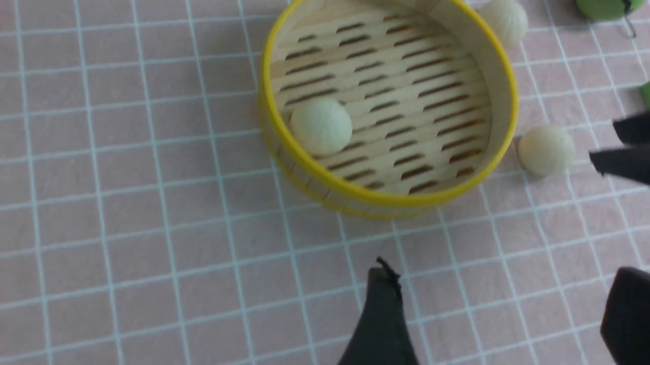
Camera-to-spot at x=53, y=192 range? Answer in mm. Just the number.
375
In this picture, how far from the camera is the spot at x=615, y=349? Answer in mm. Just the number.
115
I want to know how far the spot at x=144, y=25 is from the spot at x=433, y=228. Answer in mm. Just the number.
328
Not the pixel distance, the real one: how far is the spot at x=615, y=349 from the spot at x=498, y=133? Answer in mm. Just the number.
322
What's the distance from my viewpoint to the spot at x=433, y=228? Answer in mm. Just the number.
434
